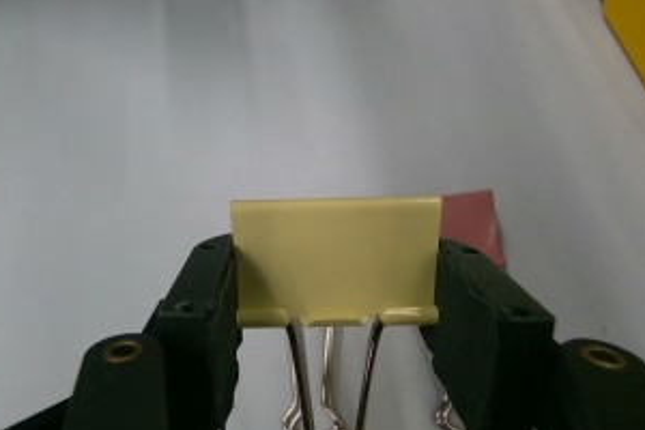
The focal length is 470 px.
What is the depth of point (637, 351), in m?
0.150
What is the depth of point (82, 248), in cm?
18.2
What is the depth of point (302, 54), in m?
0.213
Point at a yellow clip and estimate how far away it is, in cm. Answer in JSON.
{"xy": [336, 254], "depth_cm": 7.8}
